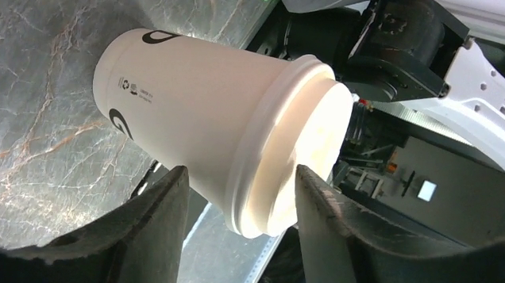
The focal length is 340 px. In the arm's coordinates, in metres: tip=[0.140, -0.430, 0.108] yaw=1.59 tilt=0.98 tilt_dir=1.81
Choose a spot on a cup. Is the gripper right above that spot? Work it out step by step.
Cup: pixel (237, 113)
Spot straight below the gripper: (117, 107)
Error right in the image ≈ 0.003 m
Error up in the image ≈ 0.027 m
Image right, in the arm's axes = (cos(yaw), sin(yaw)) = (cos(1.59), sin(1.59)) = (-0.019, 1.000)
Image up, in the arm's axes = (-sin(yaw), cos(yaw)) = (-1.000, -0.019)
Move = error right * image right + error up * image up = 0.003 * (-0.019, 1.000) + 0.027 * (-1.000, -0.019) = (-0.027, 0.002) m
New position = tip + move = (0.140, -0.430) + (-0.027, 0.002) = (0.113, -0.428) m
Length of the move = sqrt((-0.027)^2 + 0.002^2) = 0.027 m
Lined up (within 0.02 m)? 0.027 >= 0.02, so no
